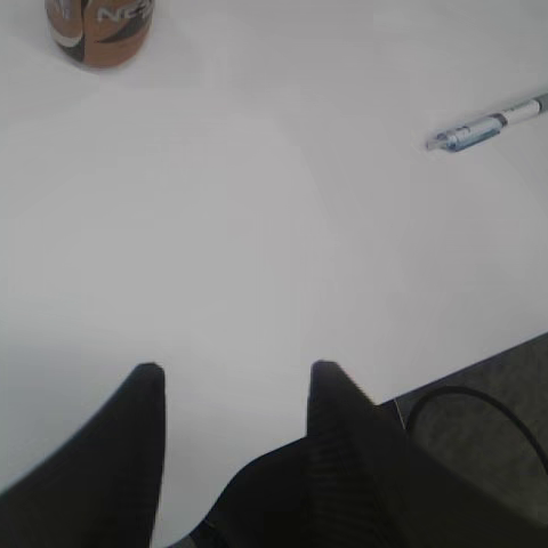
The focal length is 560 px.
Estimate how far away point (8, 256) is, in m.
0.305
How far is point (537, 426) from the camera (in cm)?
112.2
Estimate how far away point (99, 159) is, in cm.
32.5
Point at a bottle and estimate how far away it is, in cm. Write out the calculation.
Pixel: (102, 33)
Endpoints: (51, 33), (146, 33)
Apparent span = 146 - 51 = 95 px
Physical span ≈ 5.1 cm
Distance = focal length × physical span / apparent span = 560 × 5.1 / 95 = 30.1 cm
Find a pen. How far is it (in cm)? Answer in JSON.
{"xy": [457, 139], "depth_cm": 38.0}
